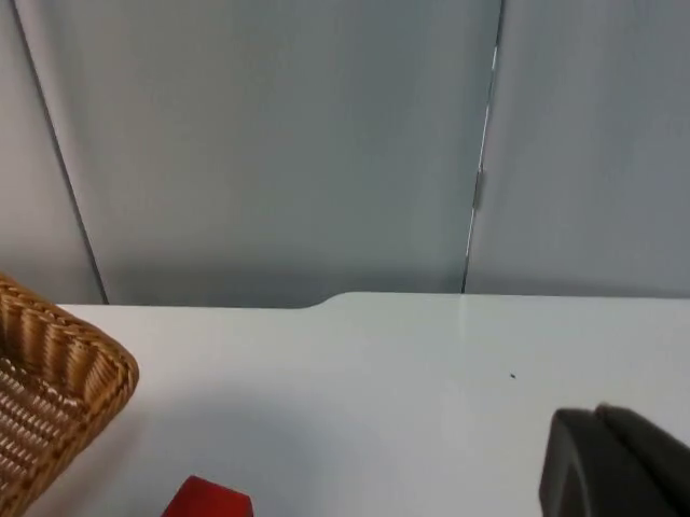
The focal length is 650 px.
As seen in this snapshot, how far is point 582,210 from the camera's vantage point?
2.169 ft

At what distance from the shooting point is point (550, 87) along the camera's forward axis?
0.59m

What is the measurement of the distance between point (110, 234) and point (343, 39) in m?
0.34

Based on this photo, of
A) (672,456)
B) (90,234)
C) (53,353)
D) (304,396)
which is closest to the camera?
(672,456)

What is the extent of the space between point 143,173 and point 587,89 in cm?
43.2

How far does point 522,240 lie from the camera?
0.69 metres

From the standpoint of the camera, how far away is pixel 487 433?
0.56 meters

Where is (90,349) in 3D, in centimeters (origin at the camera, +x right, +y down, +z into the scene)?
(-18.2, 5.2, 47.5)

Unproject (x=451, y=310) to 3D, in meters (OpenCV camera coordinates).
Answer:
(0.112, 0.035, 0.686)

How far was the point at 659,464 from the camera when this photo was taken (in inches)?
3.84

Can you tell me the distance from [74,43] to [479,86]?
1.198ft

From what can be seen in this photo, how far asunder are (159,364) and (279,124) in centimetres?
25.6

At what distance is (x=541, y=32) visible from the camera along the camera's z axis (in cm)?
56.4

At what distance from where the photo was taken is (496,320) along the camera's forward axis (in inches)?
26.51

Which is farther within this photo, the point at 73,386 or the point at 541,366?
the point at 541,366

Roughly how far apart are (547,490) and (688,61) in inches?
22.18

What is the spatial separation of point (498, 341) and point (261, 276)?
270 millimetres

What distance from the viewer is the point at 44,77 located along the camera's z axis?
0.62 metres

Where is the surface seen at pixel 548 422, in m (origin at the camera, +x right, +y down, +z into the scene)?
(0.175, 0.125, 0.567)

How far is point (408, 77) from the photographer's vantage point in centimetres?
59.3

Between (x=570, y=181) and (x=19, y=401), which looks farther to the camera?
(x=570, y=181)

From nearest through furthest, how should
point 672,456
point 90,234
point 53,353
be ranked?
point 672,456 → point 53,353 → point 90,234

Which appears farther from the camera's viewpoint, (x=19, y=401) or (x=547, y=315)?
(x=547, y=315)
